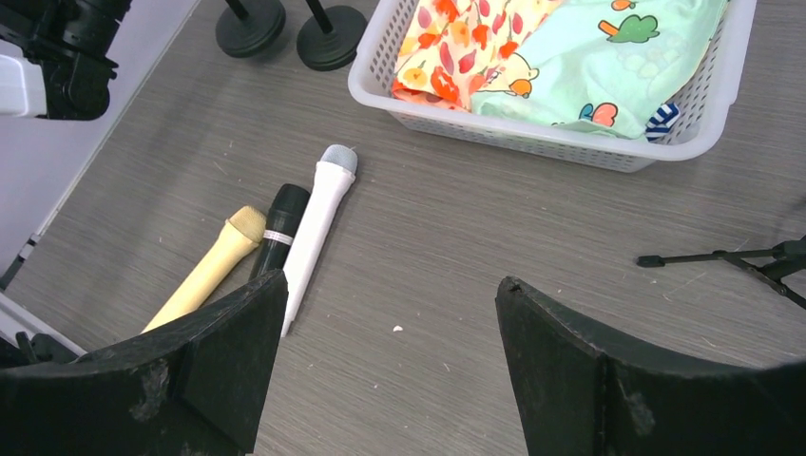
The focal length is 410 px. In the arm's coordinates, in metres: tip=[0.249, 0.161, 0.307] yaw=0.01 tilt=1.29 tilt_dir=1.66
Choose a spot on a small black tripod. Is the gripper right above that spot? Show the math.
Small black tripod: at (787, 252)
Spot straight below the gripper: (468, 363)
Error right in the picture ~ 0.248 m
Error up in the picture ~ 0.064 m
Picture right, in the arm's axes = (cos(yaw), sin(yaw)) = (cos(0.01), sin(0.01)) = (1.000, 0.010)
Picture up, in the arm's axes = (-sin(yaw), cos(yaw)) = (-0.010, 1.000)
Move = error right * picture right + error up * picture up = 0.248 * (1.000, 0.010) + 0.064 * (-0.010, 1.000) = (0.247, 0.066) m
New position = tip + move = (0.249, 0.161) + (0.247, 0.066) = (0.496, 0.227) m
Distance to move = sqrt(0.247**2 + 0.066**2) = 0.256 m
Lined up (within 0.02 m)? 0.256 >= 0.02, so no
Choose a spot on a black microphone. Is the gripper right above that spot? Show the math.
Black microphone: at (283, 216)
Spot straight below the gripper: (468, 363)
Error right in the picture ~ -0.198 m
Error up in the picture ~ 0.167 m
Picture right, in the arm's axes = (cos(yaw), sin(yaw)) = (cos(0.01), sin(0.01)) = (1.000, 0.010)
Picture up, in the arm's axes = (-sin(yaw), cos(yaw)) = (-0.010, 1.000)
Move = error right * picture right + error up * picture up = -0.198 * (1.000, 0.010) + 0.167 * (-0.010, 1.000) = (-0.200, 0.165) m
New position = tip + move = (0.249, 0.161) + (-0.200, 0.165) = (0.049, 0.326) m
Distance to move = sqrt((-0.200)**2 + 0.165**2) = 0.259 m
Lined up (within 0.02 m)? 0.259 >= 0.02, so no
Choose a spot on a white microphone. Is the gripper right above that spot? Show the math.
White microphone: at (334, 178)
Spot straight below the gripper: (468, 363)
Error right in the picture ~ -0.137 m
Error up in the picture ~ 0.206 m
Picture right, in the arm's axes = (cos(yaw), sin(yaw)) = (cos(0.01), sin(0.01)) = (1.000, 0.010)
Picture up, in the arm's axes = (-sin(yaw), cos(yaw)) = (-0.010, 1.000)
Move = error right * picture right + error up * picture up = -0.137 * (1.000, 0.010) + 0.206 * (-0.010, 1.000) = (-0.139, 0.205) m
New position = tip + move = (0.249, 0.161) + (-0.139, 0.205) = (0.110, 0.366) m
Distance to move = sqrt((-0.139)**2 + 0.205**2) = 0.248 m
Lined up (within 0.02 m)? 0.248 >= 0.02, so no
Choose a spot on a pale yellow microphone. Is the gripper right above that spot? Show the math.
Pale yellow microphone: at (239, 237)
Spot straight below the gripper: (468, 363)
Error right in the picture ~ -0.254 m
Error up in the picture ~ 0.145 m
Picture right, in the arm's axes = (cos(yaw), sin(yaw)) = (cos(0.01), sin(0.01)) = (1.000, 0.010)
Picture up, in the arm's axes = (-sin(yaw), cos(yaw)) = (-0.010, 1.000)
Move = error right * picture right + error up * picture up = -0.254 * (1.000, 0.010) + 0.145 * (-0.010, 1.000) = (-0.255, 0.142) m
New position = tip + move = (0.249, 0.161) + (-0.255, 0.142) = (-0.006, 0.303) m
Distance to move = sqrt((-0.255)**2 + 0.142**2) = 0.292 m
Lined up (within 0.02 m)? 0.292 >= 0.02, so no
